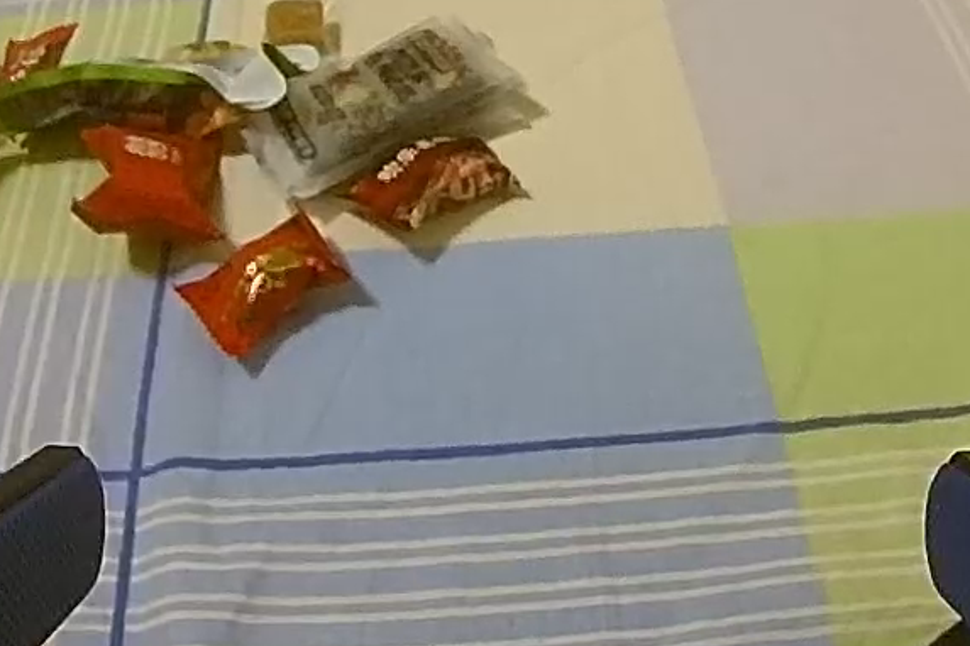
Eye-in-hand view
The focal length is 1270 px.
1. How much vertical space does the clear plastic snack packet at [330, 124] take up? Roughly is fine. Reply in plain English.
I'd say 20 mm.
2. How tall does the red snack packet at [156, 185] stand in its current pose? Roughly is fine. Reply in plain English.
It stands 25 mm high.
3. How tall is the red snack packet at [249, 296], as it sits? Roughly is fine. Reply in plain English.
Its top is 16 mm up.
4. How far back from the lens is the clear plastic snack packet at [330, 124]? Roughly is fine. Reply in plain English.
Roughly 392 mm.
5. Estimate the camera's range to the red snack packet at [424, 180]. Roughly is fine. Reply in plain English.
The red snack packet at [424, 180] sits about 381 mm away.
